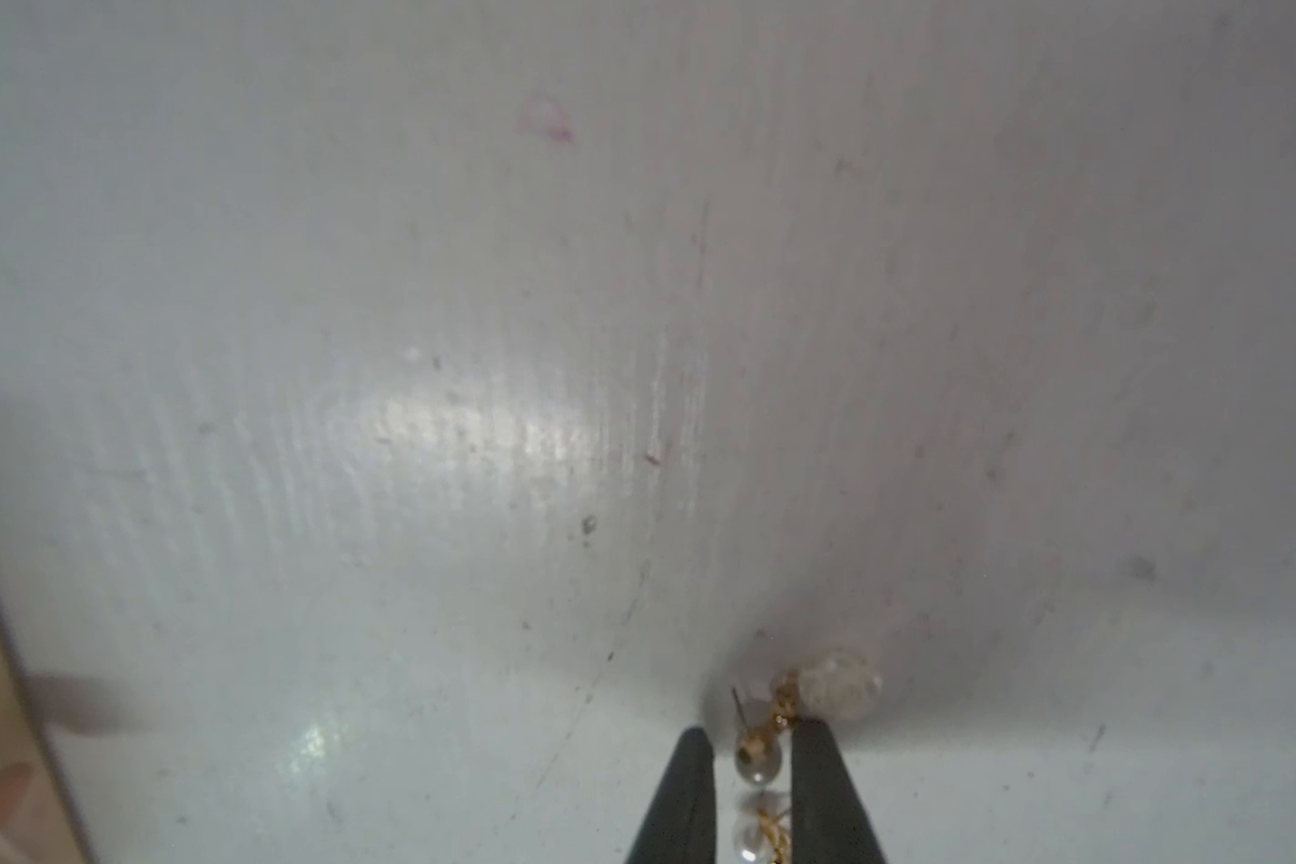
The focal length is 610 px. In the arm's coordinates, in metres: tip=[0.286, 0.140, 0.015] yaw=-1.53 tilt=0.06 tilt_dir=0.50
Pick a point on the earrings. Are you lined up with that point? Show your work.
Earrings: pixel (760, 760)
Spot straight below the gripper: (722, 753)
Gap right in the picture ~ 0.006 m
Gap up in the picture ~ 0.000 m
Picture right, in the arm's axes = (cos(yaw), sin(yaw)) = (cos(-1.53), sin(-1.53)) = (0.041, -0.999)
Picture up, in the arm's axes = (-sin(yaw), cos(yaw)) = (0.999, 0.041)
Move = gap right * picture right + gap up * picture up = 0.006 * (0.041, -0.999) + 0.000 * (0.999, 0.041) = (0.000, -0.006) m
Target = tip + move = (0.286, 0.140) + (0.000, -0.006) = (0.286, 0.134) m
Distance to move = sqrt(0.000**2 + (-0.006)**2) = 0.006 m
Lined up (within 0.02 m)? 0.006 < 0.02, so yes
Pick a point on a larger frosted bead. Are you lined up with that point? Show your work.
Larger frosted bead: pixel (840, 685)
Spot straight below the gripper: (722, 753)
Gap right in the picture ~ 0.018 m
Gap up in the picture ~ 0.012 m
Picture right, in the arm's axes = (cos(yaw), sin(yaw)) = (cos(-1.53), sin(-1.53)) = (0.041, -0.999)
Picture up, in the arm's axes = (-sin(yaw), cos(yaw)) = (0.999, 0.041)
Move = gap right * picture right + gap up * picture up = 0.018 * (0.041, -0.999) + 0.012 * (0.999, 0.041) = (0.013, -0.017) m
Target = tip + move = (0.286, 0.140) + (0.013, -0.017) = (0.299, 0.123) m
Distance to move = sqrt(0.013**2 + (-0.017)**2) = 0.021 m
Lined up (within 0.02 m)? 0.021 >= 0.02, so no
